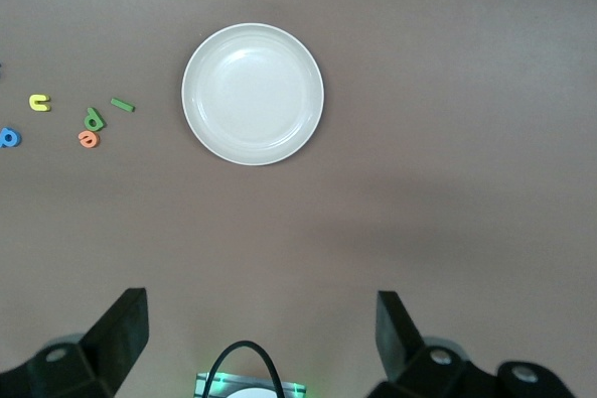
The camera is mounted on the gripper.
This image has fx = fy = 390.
**Question:** Should the TCP slide left or right to align with the beige plate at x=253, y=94? Answer in a sentence.
**Answer:** The beige plate is positioned to the gripper's left.

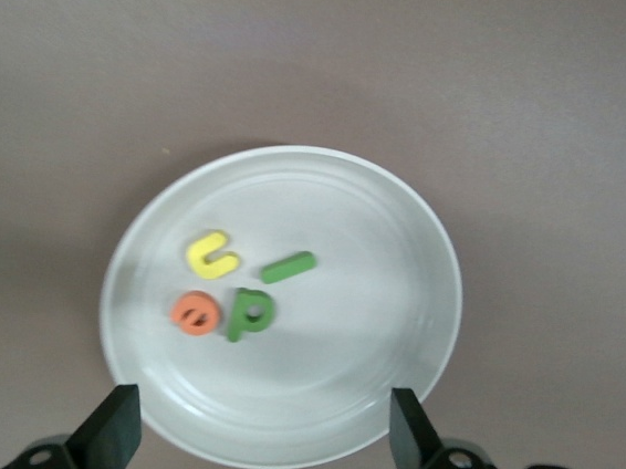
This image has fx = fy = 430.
**Question:** Should the TCP slide left or right to align with the beige plate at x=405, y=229? Answer in a sentence.
**Answer:** The beige plate is positioned to the gripper's right.

